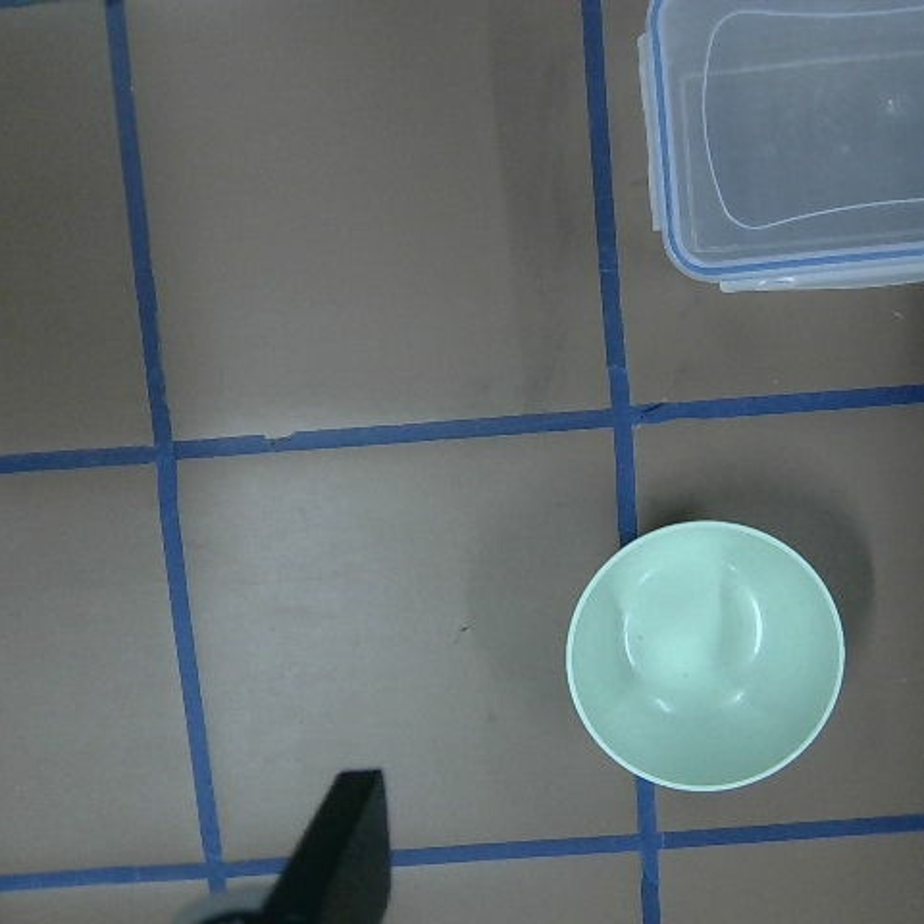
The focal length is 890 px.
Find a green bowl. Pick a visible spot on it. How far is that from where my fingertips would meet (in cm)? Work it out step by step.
Where the fingertips would meet: pixel (655, 790), depth ≈ 16.0 cm
Green bowl: pixel (705, 643), depth ≈ 48.2 cm
Ahead = object depth − fingertip depth = 48.2 − 16.0 = 32.2 cm
Right of the fingertips ≈ 4.9 cm
Down from the fingertips ≈ 4.2 cm
Distance = √(ahead² + right² + down²) = √(32.2² + 4.9² + 4.2²) = 32.8 cm
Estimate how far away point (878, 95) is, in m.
0.38
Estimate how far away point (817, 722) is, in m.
0.44
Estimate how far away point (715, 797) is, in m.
0.50
